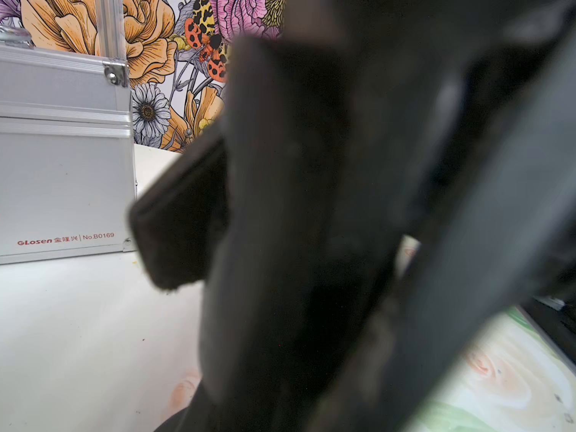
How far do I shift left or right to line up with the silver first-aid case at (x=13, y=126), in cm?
17.5 cm to the left.
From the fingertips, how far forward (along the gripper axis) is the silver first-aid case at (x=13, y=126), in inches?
5.4 in.
